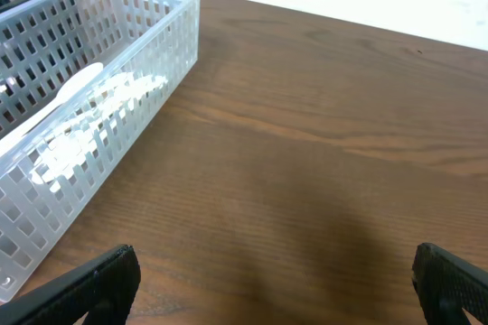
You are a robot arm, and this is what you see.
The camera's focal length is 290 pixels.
(1) Does the end effector need a leftward or rightward shift to align with the white basket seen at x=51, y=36? Answer in a sentence.
Solution: Pretty sure it's left.
(2) Tool tip moves 7 inches along its heading. Still short of the white basket afterwards?
Solution: yes
